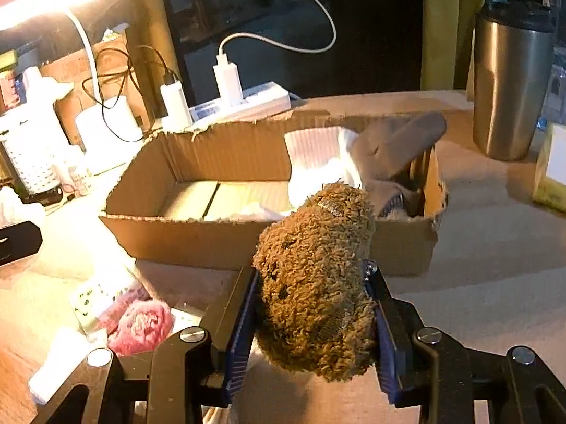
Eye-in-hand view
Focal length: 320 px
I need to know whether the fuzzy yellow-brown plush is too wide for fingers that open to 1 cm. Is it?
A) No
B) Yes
B)
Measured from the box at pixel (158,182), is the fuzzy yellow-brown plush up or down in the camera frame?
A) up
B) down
B)
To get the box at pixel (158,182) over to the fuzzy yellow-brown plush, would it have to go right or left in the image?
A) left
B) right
B)
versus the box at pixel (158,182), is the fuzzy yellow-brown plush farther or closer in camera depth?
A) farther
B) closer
B)
